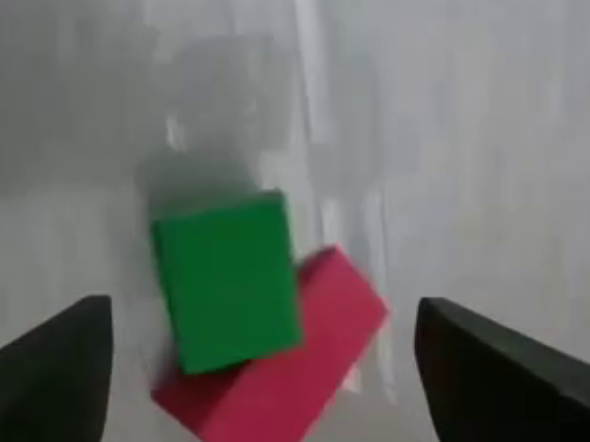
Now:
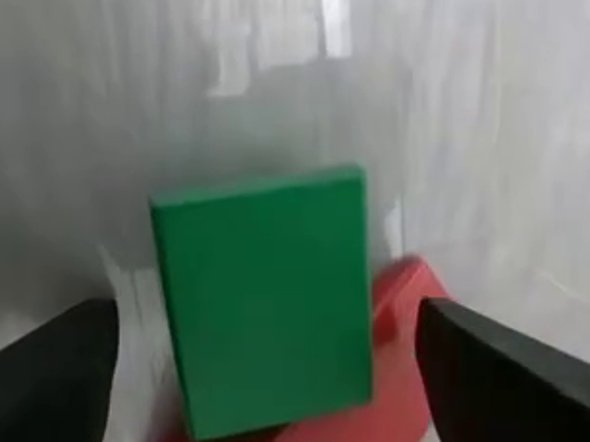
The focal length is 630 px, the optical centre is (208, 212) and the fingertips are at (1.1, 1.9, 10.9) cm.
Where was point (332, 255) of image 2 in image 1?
[264, 246]
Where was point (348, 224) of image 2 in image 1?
[272, 227]
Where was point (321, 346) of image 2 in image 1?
[263, 303]
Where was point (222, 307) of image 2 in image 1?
[197, 281]
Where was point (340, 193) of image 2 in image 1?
[265, 208]
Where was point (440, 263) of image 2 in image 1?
[347, 250]
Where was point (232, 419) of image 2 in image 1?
[211, 359]
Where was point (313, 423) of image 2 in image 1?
[267, 358]
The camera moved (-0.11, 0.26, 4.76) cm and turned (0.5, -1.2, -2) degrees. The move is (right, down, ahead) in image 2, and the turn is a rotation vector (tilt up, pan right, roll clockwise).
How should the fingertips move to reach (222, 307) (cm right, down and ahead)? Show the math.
In image 1: (197, 281)
Lens distortion: small, but the point shifts too little to triangulate reliably
Depth: about 9.1 cm
Right of the camera = (x - centre x) * depth / focal length = (222 - 208) * 9.1 / 630 = 0.2 cm
Down from the camera = (y - centre y) * depth / focal length = (307 - 212) * 9.1 / 630 = 1.4 cm
Offset = (right, down, depth) - fingertips = (0.2, 1.4, 9.1) - (1.1, 1.9, 10.9) = (-0.9, -0.5, -1.8) cm
Is that point where the fingertips would close? maybe
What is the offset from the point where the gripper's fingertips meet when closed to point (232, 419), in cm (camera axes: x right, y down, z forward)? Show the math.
In image 1: (211, 359)
Lens distortion: small
Without the rotation = (211, 359) rotated by (-0.5, 1.2, 2) degrees = (219, 365)
Shift in y = 365 - 419 = -54 px
Pixels from centre = 365 - 212 = 153 px
Depth = (focal length * move down - pixels from centre * move ahead) / shift = (630 * 0.26 - 153 * 4.76) / (-54) = (163.8 - 728.28) / (-54) = -564.48 / (-54) = 10.5 cm
Right of the camera = (x - centre x) * depth / focal length = (232 - 208) * 10.5 / 630 = 0.4 cm
Down from the camera = (y - centre y) * depth / focal length = (419 - 212) * 10.5 / 630 = 3.5 cm
Offset = (right, down, depth) - fingertips = (0.4, 3.5, 10.5) - (1.1, 1.9, 10.9) = (-0.7, 1.6, -0.4) cm
Is that point where the fingertips would close? maybe
